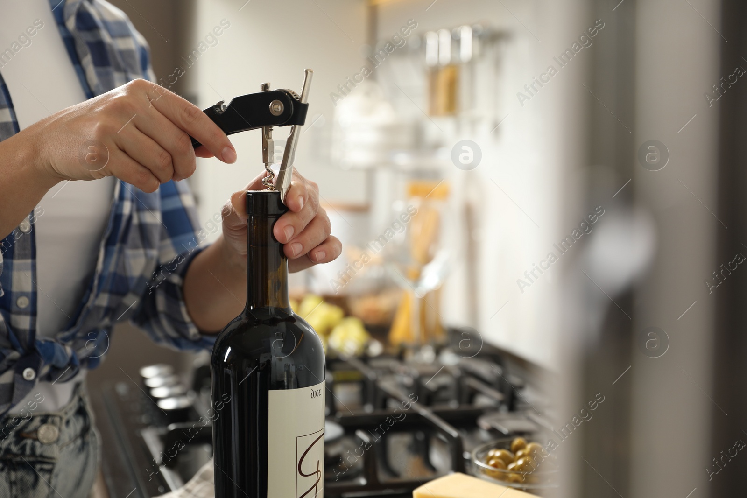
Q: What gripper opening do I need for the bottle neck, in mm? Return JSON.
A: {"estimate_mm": 28}
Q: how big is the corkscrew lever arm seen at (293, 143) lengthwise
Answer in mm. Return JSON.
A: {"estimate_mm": 95}
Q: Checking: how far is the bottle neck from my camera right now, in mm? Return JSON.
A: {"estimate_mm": 653}
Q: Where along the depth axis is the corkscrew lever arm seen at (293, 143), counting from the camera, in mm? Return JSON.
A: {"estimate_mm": 660}
